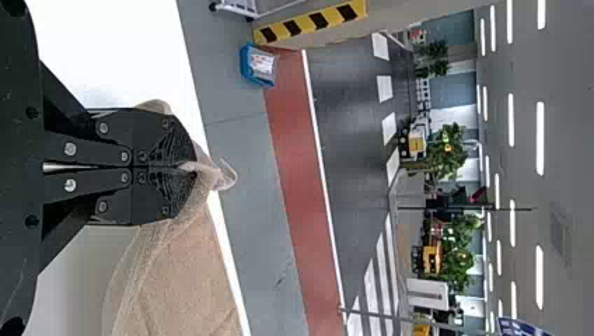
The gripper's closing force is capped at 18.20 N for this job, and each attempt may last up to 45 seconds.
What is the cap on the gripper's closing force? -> 18.20 N
Am I right that point (463, 100) is closer to the camera than the towel at (189, 279), or not? Reply YES or NO. -> NO
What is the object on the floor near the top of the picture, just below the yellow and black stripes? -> It is a small blue box or bin.
closer to camera: point (196, 51) or point (350, 213)? -> point (196, 51)
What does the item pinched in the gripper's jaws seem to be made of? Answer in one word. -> Fabric
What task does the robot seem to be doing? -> Handling or folding a cloth
